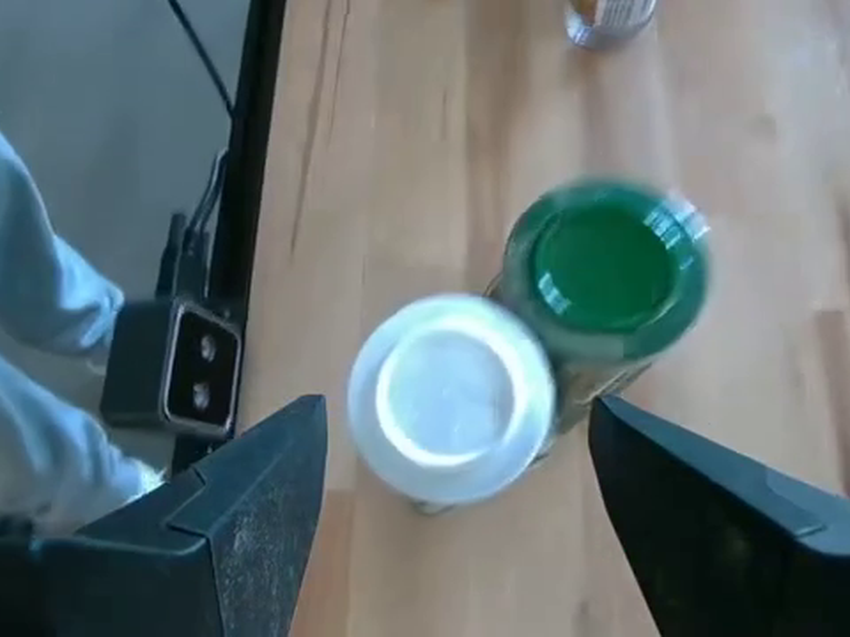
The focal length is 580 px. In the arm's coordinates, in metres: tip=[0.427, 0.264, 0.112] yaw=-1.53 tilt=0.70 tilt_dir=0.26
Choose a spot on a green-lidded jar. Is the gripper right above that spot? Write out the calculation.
Green-lidded jar: at (611, 282)
Spot straight below the gripper: (469, 428)
Offset right in the picture ≈ 0.032 m
Offset up in the picture ≈ 0.031 m
Picture right, in the arm's axes = (cos(yaw), sin(yaw)) = (cos(-1.53), sin(-1.53)) = (0.041, -0.999)
Picture up, in the arm's axes = (-sin(yaw), cos(yaw)) = (0.999, 0.041)
Move = offset right × picture right + offset up × picture up = 0.032 × (0.041, -0.999) + 0.031 × (0.999, 0.041) = (0.032, -0.031) m
New position = tip + move = (0.427, 0.264) + (0.032, -0.031) = (0.459, 0.233) m
Distance to move = √(0.032² + (-0.031)²) = 0.045 m
Lined up (within 0.02 m)? 0.045 ≥ 0.02, so no
